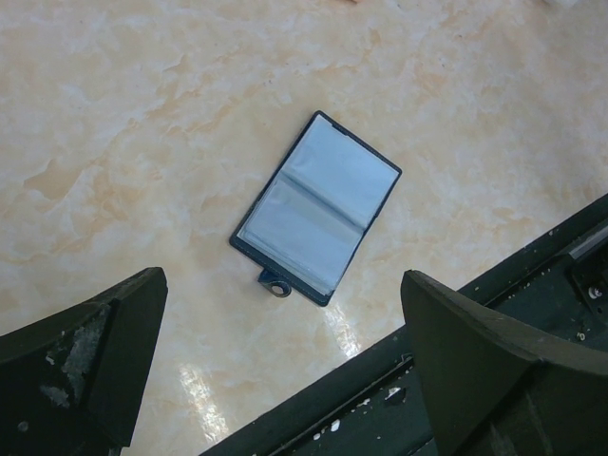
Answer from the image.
Operator: Say which is more distant from the camera: the point at (478, 192) or the point at (177, 338). Tell me briefly.
Robot: It's the point at (478, 192).
Operator: depth from camera for the table near (61, 142)
Tell me briefly.
Robot: Roughly 32 centimeters.
Operator: Estimate the distance from the camera to the card holder near (315, 221). Tell me briefly.
Robot: Depth: 37 centimeters.
Operator: Give the depth of the point at (442, 189) relative to the camera. Tell me briefly.
Robot: It's roughly 44 centimeters from the lens.
Operator: Looking at this photo, is the point at (275, 255) or the point at (383, 65) farther from where the picture was taken? Tell me briefly.
Robot: Probably the point at (383, 65).
Operator: For this image, determine the depth of the point at (79, 79). Tell me briefly.
Robot: About 33 centimeters.
